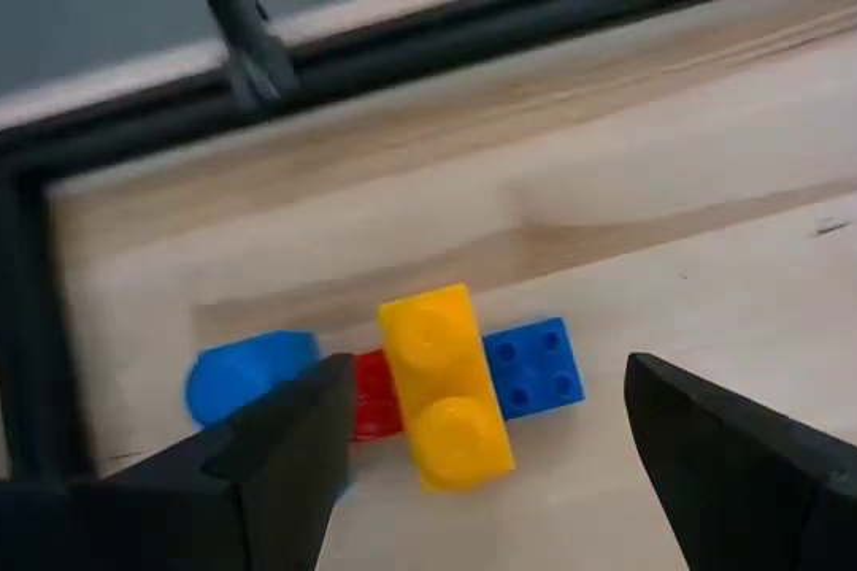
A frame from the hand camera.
Are my fingertips within 100 millimeters of the black frame rail at pixel (34, 270)? Format: JSON
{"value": false}

